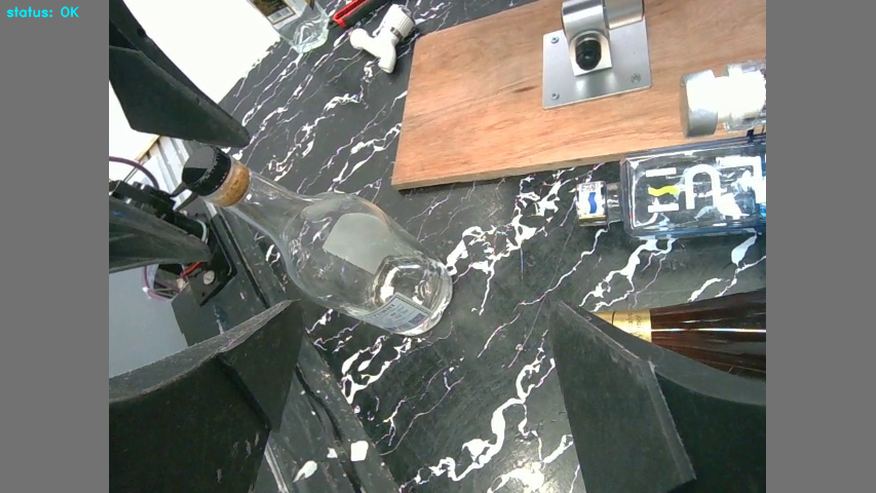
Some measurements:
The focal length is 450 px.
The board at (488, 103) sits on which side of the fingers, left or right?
right

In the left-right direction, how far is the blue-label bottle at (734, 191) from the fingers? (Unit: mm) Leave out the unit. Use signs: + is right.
199

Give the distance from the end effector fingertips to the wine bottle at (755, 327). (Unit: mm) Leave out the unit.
234

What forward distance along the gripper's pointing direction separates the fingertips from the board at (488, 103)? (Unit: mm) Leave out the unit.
353

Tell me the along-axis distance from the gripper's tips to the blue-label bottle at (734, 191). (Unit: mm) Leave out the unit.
128

